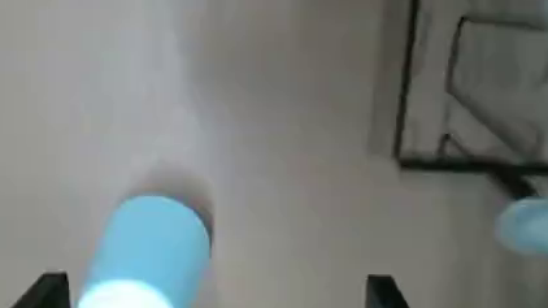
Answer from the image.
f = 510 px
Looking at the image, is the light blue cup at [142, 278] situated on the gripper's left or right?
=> left
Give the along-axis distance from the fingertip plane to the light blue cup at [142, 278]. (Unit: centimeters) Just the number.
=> 11.1
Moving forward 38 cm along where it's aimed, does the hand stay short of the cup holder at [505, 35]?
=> no
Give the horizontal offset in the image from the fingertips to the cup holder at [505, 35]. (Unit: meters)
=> right by 0.160
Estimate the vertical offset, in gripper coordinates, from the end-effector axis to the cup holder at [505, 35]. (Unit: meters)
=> up by 0.082
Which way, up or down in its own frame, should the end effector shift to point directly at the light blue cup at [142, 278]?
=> down
